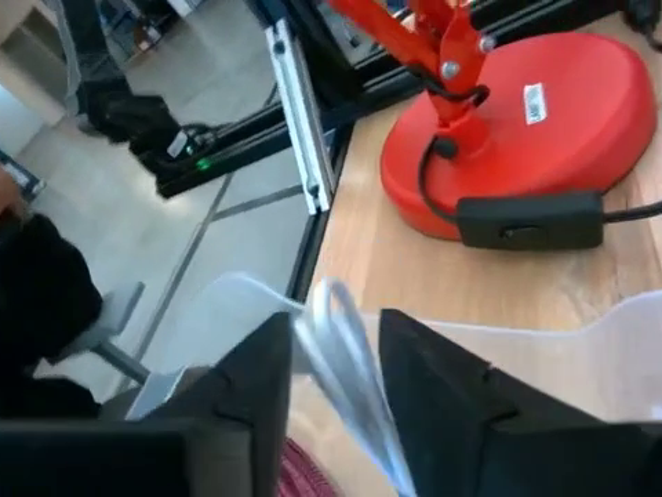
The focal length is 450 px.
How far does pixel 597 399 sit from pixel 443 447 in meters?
0.13

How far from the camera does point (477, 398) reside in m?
0.07

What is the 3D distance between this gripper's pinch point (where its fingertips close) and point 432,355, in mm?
34

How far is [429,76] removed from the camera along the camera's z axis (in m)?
0.23

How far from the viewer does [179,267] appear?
2.20 metres

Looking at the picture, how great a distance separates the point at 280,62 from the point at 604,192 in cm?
24.3

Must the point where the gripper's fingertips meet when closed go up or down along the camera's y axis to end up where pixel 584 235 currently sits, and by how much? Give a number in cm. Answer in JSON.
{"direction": "up", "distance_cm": 2.5}

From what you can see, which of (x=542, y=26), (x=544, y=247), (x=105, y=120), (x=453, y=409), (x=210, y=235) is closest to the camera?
(x=453, y=409)

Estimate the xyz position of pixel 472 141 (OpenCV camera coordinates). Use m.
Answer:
(0.075, -0.057, 0.247)

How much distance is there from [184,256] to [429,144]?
2.14 metres

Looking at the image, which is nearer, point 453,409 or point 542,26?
point 453,409

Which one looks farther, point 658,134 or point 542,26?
point 542,26

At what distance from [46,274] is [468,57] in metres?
0.60

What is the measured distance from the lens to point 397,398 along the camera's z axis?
9.2cm

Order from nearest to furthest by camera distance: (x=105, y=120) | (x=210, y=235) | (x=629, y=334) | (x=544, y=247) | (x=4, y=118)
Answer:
(x=629, y=334) → (x=544, y=247) → (x=105, y=120) → (x=210, y=235) → (x=4, y=118)

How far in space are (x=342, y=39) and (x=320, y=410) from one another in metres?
0.29

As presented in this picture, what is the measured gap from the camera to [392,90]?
0.38 meters

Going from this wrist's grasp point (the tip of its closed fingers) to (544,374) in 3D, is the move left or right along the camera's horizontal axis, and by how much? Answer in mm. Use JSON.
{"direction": "right", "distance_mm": 86}

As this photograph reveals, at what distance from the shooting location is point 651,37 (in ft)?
0.82

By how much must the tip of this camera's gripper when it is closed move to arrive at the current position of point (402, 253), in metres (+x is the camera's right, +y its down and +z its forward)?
(0.042, -0.016, 0.165)

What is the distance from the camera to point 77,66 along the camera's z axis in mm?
437

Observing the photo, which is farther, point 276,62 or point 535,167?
point 276,62

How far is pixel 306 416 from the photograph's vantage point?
0.24 meters

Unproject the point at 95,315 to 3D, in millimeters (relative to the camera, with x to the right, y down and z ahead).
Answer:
(-355, 101, 638)

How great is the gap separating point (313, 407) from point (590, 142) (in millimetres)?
189

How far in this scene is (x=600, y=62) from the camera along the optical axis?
0.24 m

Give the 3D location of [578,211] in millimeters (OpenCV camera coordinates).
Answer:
(103, -15, 195)
